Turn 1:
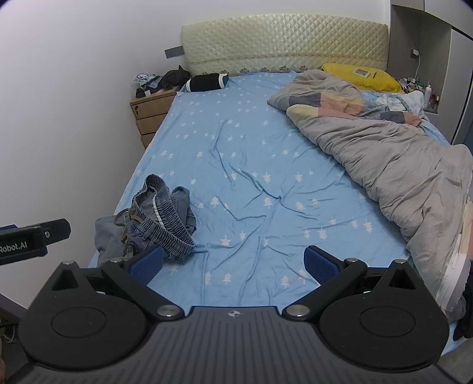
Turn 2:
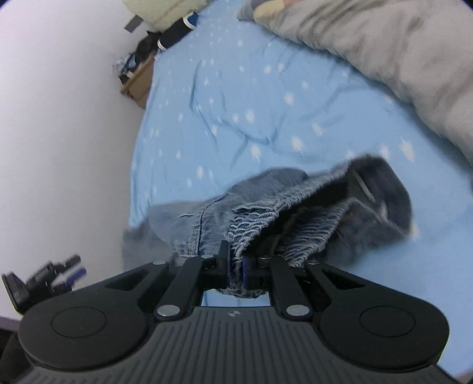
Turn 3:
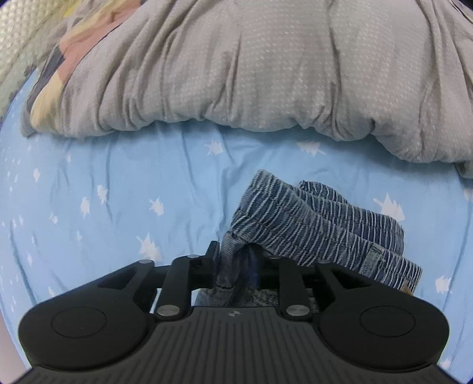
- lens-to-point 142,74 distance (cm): 21.3
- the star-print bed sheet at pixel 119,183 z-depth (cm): 29.3
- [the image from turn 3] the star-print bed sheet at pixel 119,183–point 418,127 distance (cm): 37.9
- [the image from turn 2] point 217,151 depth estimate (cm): 60.7
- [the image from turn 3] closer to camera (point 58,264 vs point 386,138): point 386,138
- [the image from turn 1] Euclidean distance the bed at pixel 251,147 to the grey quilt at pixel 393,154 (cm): 55.8
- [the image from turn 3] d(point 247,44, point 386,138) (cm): 16.3
